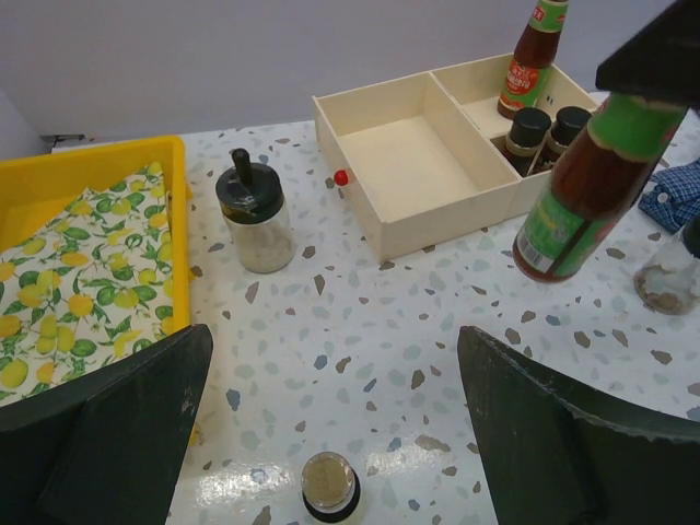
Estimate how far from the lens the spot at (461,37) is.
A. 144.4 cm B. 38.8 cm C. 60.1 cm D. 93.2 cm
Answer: C
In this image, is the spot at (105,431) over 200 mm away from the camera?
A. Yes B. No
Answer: B
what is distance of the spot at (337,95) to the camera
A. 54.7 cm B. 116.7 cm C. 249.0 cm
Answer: A
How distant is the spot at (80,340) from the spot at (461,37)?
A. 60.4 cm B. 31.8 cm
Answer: A
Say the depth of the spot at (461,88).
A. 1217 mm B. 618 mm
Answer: B
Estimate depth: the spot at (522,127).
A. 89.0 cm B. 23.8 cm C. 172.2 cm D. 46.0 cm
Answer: D
